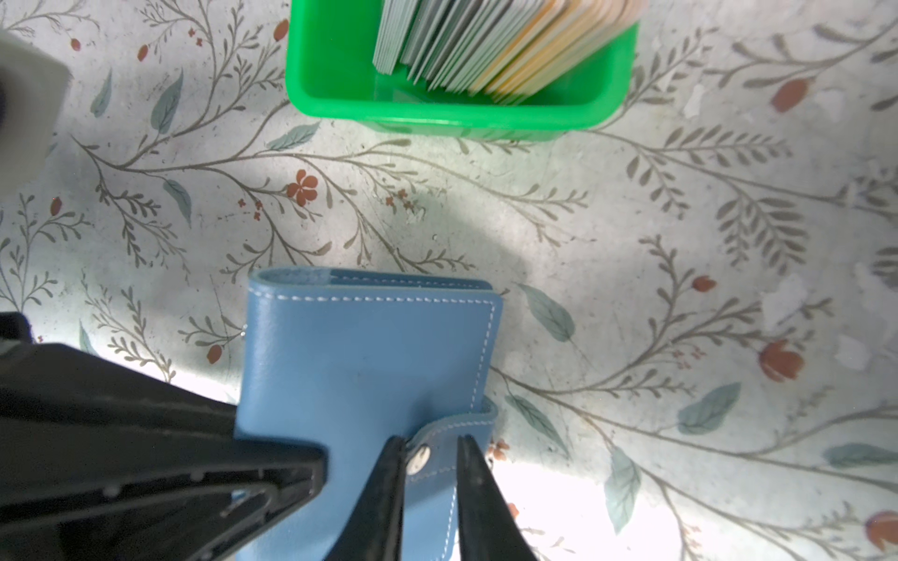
Question: To center the small green tray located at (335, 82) on the gripper's axis, what sideways and vertical motion is required?
Answer: 32 mm to the left and 94 mm up, then it's aligned.

Question: How far forward is the small green tray, measured from the fingertips along where the gripper points?
Answer: Around 62 mm to go.

